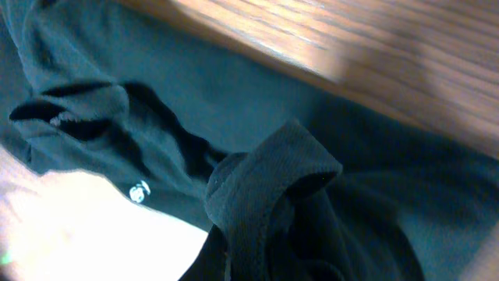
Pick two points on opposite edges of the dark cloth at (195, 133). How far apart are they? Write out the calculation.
Physical size: about 33.1 cm
Opposite edges: (23, 67), (480, 243)
Size in pixels = sqrt((480 - 23)^2 + (243 - 67)^2) = 490 px
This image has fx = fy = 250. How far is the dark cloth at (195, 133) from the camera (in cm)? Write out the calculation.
Depth = focal length * physical size / size in pixels = 250 * 33.1 / 490 = 16.9 cm
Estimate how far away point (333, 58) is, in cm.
16.2
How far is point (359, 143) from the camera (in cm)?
16.4
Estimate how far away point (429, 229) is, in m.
0.155
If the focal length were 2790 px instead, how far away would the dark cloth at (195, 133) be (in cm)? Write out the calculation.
Depth = focal length * physical size / size in pixels = 2790 * 33.1 / 490 = 188.5 cm
